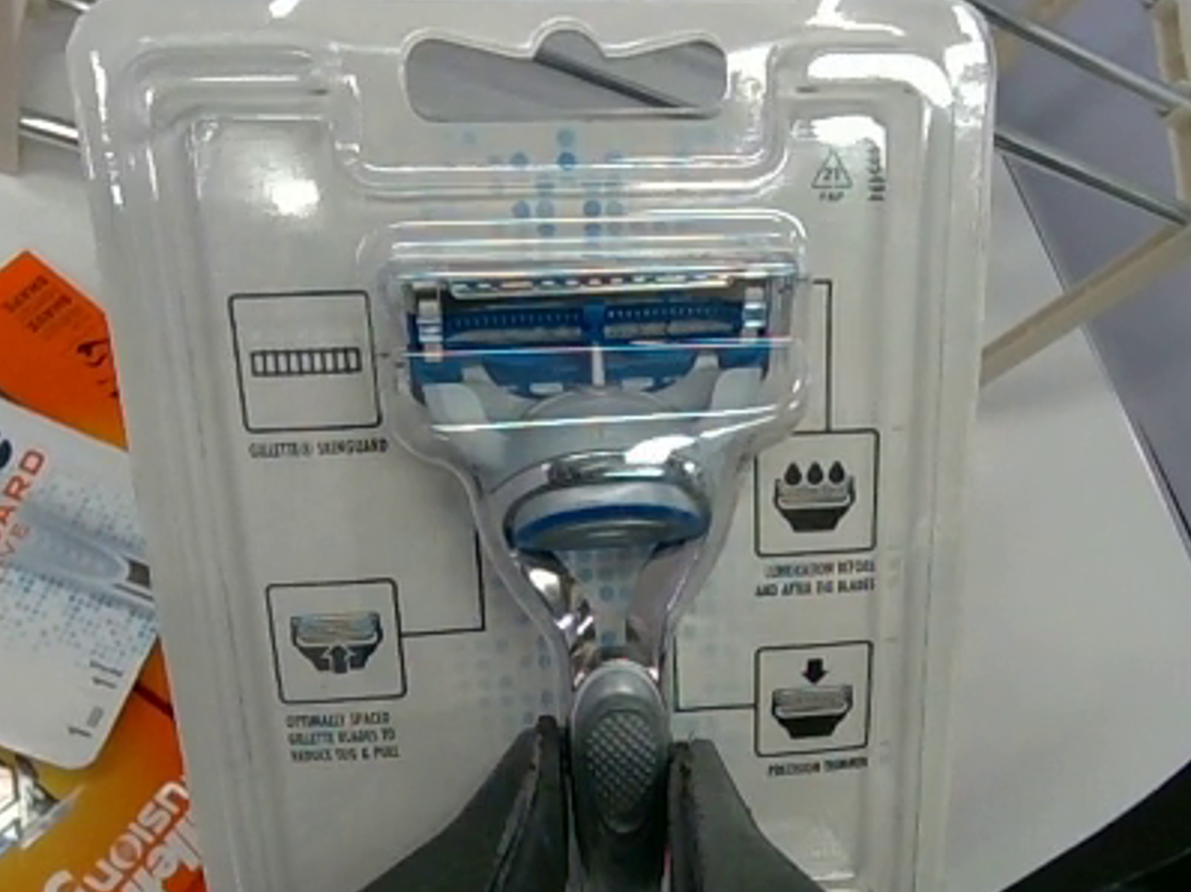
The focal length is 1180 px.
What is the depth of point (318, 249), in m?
0.13
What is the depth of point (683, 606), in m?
0.15
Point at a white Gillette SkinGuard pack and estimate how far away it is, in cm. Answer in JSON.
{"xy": [546, 321], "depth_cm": 13.2}
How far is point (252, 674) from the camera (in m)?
0.14
